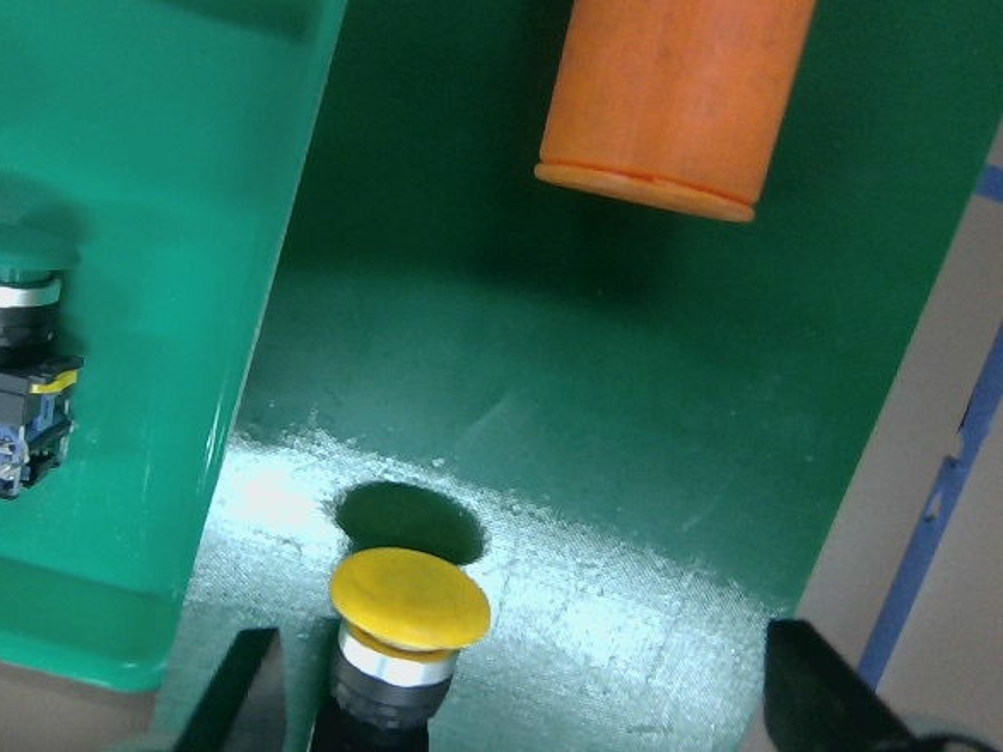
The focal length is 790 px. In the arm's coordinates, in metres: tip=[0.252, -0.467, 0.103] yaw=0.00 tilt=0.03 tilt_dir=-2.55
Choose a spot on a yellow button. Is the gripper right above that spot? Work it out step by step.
Yellow button: pixel (416, 602)
Spot straight below the gripper: (511, 566)
Error right in the image ~ -0.023 m
Error up in the image ~ -0.001 m
Image right, in the arm's axes = (cos(yaw), sin(yaw)) = (cos(0.00), sin(0.00)) = (1.000, 0.000)
Image up, in the arm's axes = (-sin(yaw), cos(yaw)) = (0.000, 1.000)
Move = error right * image right + error up * image up = -0.023 * (1.000, 0.000) + (-0.001) * (0.000, 1.000) = (-0.023, -0.001) m
Goal = tip + move = (0.252, -0.467) + (-0.023, -0.001) = (0.229, -0.468) m
Distance to move = sqrt((-0.023)**2 + (-0.001)**2) = 0.023 m
Lined up (within 0.02 m)? 0.023 >= 0.02, so no
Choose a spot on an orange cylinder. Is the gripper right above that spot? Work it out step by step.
Orange cylinder: pixel (686, 38)
Spot straight below the gripper: (511, 566)
Error right in the image ~ 0.030 m
Error up in the image ~ 0.113 m
Image right, in the arm's axes = (cos(yaw), sin(yaw)) = (cos(0.00), sin(0.00)) = (1.000, 0.000)
Image up, in the arm's axes = (-sin(yaw), cos(yaw)) = (0.000, 1.000)
Move = error right * image right + error up * image up = 0.030 * (1.000, 0.000) + 0.113 * (0.000, 1.000) = (0.030, 0.113) m
Goal = tip + move = (0.252, -0.467) + (0.030, 0.113) = (0.282, -0.354) m
Distance to move = sqrt(0.030**2 + 0.113**2) = 0.117 m
Lined up (within 0.02 m)? 0.117 >= 0.02, so no
